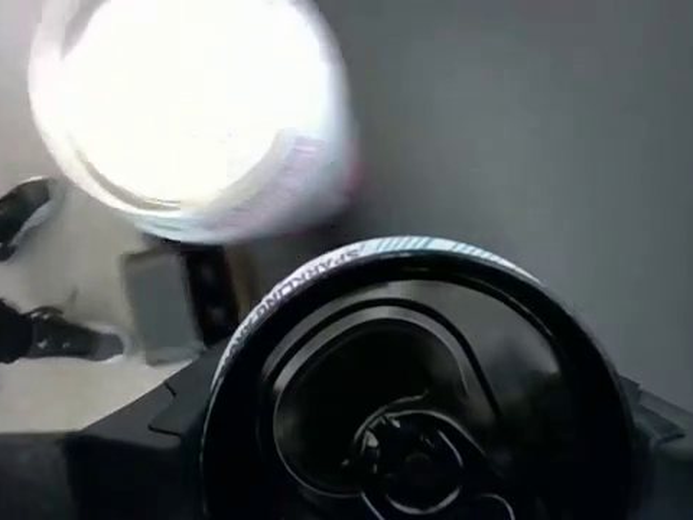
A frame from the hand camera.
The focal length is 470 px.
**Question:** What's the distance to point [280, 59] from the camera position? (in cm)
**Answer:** Roughly 9.0 centimeters.

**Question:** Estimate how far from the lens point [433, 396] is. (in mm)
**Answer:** About 70 millimeters.

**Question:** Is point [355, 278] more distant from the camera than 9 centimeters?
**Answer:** No.

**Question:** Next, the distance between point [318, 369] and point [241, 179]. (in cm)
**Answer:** Roughly 4.1 centimeters.

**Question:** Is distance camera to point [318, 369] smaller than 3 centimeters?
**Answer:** No.

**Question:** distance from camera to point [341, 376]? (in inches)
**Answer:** Roughly 2.8 inches.

